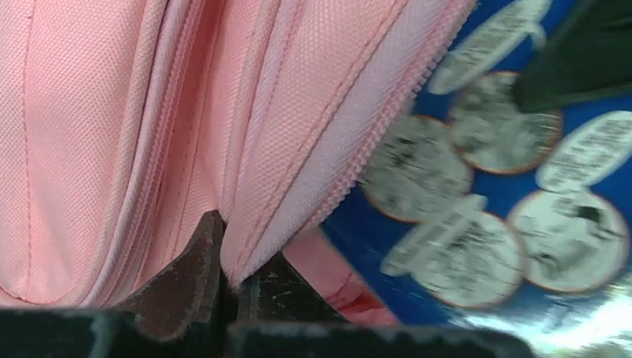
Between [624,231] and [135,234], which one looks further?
[624,231]

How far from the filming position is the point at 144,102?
13.7 cm

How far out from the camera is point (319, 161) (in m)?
0.109

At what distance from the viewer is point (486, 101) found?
194mm

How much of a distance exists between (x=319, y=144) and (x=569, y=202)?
0.125 meters

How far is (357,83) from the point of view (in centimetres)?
10.6

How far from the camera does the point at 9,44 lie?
14.5 cm

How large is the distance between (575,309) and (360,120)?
0.433 ft

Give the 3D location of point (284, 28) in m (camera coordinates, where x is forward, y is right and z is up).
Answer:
(0.107, -0.007, 0.032)

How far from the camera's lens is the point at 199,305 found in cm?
8.0

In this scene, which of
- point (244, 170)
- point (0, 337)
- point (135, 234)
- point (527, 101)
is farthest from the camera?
point (527, 101)

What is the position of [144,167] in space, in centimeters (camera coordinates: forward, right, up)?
(14.0, -4.9, 0.3)

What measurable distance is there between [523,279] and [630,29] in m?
0.093

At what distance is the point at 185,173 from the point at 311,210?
53 mm

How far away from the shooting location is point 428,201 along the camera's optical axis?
0.663 feet

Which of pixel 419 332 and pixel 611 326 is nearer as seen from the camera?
pixel 419 332

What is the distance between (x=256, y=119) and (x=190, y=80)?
0.137 ft

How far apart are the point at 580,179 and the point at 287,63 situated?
0.136 metres

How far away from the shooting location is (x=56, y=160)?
146 millimetres

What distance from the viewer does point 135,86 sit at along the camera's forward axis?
0.441 ft

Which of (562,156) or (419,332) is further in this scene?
(562,156)

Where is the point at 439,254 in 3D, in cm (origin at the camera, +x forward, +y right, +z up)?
(20.3, 4.7, -2.9)

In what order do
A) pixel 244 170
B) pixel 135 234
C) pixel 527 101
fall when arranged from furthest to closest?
pixel 527 101
pixel 135 234
pixel 244 170
